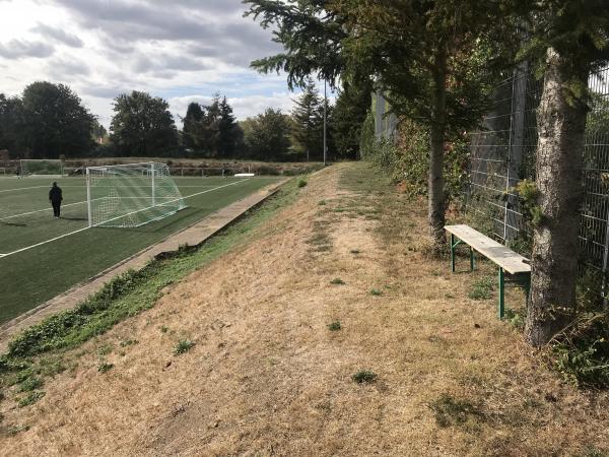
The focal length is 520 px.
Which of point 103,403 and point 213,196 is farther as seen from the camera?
point 213,196

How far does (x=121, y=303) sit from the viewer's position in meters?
8.91

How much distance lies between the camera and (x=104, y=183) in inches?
1108

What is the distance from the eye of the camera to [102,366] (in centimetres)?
611

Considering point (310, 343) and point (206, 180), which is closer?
point (310, 343)

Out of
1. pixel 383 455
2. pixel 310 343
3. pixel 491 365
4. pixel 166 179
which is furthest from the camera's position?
pixel 166 179

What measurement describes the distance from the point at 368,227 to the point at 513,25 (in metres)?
5.45

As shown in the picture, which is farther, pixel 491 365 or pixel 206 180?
pixel 206 180

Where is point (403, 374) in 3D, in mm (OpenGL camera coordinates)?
(771, -1135, -4023)

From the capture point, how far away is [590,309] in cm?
421

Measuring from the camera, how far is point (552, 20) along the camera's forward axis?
313cm

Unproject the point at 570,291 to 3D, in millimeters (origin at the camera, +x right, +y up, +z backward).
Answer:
(2024, -482, -3922)

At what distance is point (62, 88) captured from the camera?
77.4 m

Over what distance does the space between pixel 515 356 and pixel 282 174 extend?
4669 cm

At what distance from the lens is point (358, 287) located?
6.30 meters

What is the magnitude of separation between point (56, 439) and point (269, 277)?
3639 mm

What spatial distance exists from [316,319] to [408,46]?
4054 millimetres

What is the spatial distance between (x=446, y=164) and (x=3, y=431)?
28.7 feet

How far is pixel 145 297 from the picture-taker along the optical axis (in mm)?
9000

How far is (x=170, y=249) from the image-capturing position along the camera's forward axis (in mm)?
13195

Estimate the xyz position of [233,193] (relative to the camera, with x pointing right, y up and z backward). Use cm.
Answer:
(-412, 204, -3014)

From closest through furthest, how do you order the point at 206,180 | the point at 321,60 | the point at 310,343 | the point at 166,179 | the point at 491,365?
the point at 491,365 < the point at 310,343 < the point at 321,60 < the point at 166,179 < the point at 206,180

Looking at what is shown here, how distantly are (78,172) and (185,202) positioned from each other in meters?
35.8
